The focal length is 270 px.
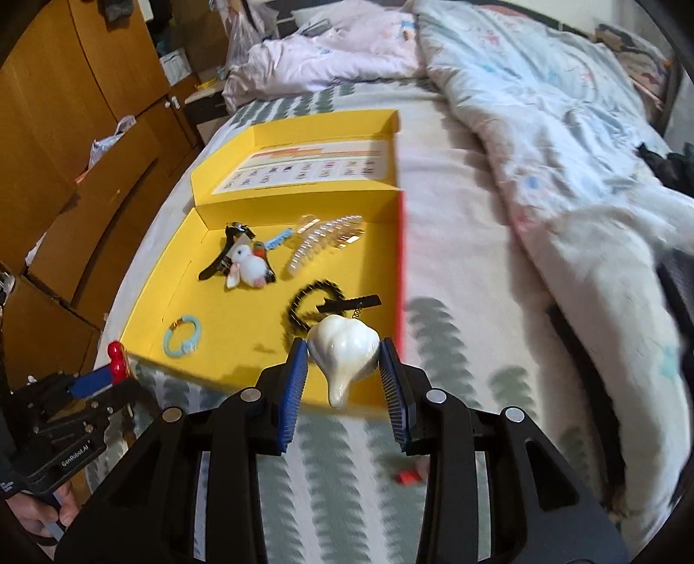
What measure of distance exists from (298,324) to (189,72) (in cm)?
196.1

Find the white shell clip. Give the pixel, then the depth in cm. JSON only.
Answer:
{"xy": [342, 349], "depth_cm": 10.9}

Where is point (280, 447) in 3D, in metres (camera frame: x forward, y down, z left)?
(0.064, 0.048, 0.017)

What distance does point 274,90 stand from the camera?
0.694 meters

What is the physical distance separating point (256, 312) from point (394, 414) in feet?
0.818

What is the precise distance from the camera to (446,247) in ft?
1.048

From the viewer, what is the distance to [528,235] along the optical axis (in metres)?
0.276

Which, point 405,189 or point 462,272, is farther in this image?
point 405,189

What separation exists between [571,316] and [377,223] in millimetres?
276

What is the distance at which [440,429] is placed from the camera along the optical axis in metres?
0.062

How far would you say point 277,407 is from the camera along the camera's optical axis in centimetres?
7.3

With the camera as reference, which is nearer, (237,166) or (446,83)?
(237,166)

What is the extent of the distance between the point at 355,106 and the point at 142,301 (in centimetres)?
63.2

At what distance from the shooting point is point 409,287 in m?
0.293

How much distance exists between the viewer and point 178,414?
62mm

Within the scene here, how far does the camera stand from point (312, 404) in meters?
0.190

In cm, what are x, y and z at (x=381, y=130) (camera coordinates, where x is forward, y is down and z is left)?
(48.3, -30.0, -7.8)

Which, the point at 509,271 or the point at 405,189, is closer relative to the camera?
the point at 509,271
